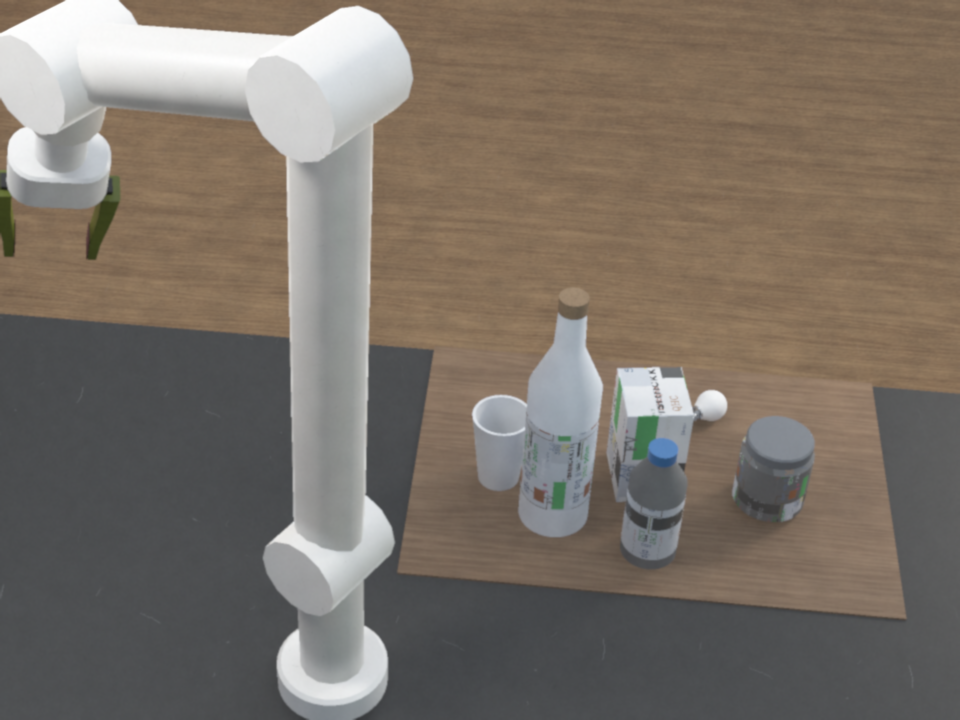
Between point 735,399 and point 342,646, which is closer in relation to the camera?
point 342,646

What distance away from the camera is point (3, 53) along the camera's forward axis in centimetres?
122.9

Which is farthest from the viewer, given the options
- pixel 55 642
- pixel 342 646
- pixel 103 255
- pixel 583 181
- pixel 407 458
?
pixel 583 181

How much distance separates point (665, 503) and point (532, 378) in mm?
187

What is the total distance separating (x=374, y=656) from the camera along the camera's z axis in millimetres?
1602

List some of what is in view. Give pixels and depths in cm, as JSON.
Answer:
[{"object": "bottle", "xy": [654, 507], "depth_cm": 168.7}, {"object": "jar", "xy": [774, 469], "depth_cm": 175.6}]

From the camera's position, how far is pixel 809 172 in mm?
3744

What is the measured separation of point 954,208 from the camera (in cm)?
365.7

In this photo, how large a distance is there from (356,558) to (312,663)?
0.15 meters

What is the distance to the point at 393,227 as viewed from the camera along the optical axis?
11.540ft

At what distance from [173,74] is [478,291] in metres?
2.19

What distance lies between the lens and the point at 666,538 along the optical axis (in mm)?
1720

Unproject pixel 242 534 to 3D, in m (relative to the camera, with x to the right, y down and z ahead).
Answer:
(-0.255, 0.187, 1.766)

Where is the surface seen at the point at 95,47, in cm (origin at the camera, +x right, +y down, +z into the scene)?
(-28.4, -23.1, 121.6)

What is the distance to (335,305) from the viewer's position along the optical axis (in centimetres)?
126.8

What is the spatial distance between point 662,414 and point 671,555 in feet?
0.49

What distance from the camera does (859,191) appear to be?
3693 mm

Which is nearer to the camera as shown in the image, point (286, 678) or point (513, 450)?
point (286, 678)
